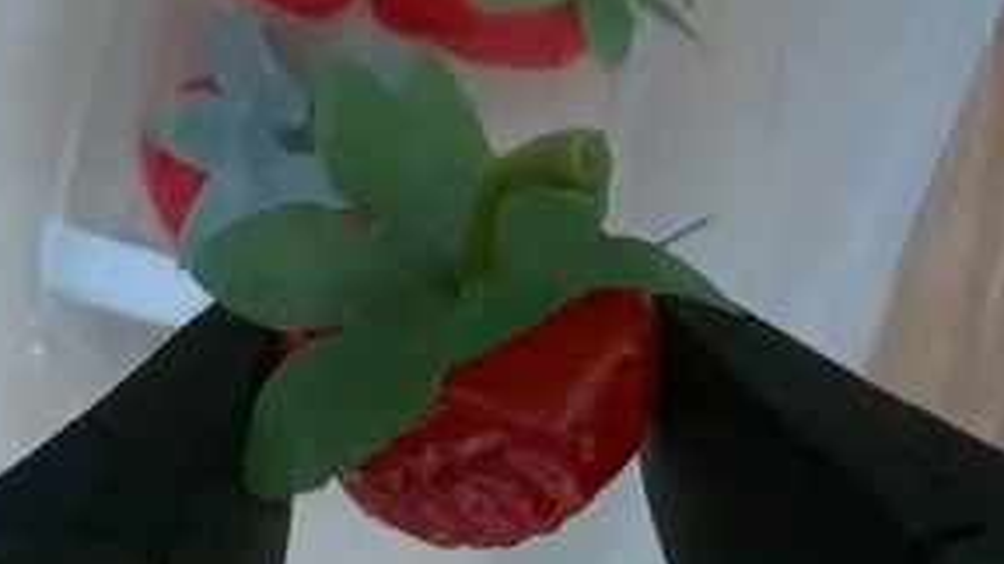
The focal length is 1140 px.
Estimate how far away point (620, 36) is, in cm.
14.5
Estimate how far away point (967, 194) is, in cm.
17.9
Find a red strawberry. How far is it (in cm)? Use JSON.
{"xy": [526, 436], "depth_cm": 8.6}
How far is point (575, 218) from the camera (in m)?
0.094
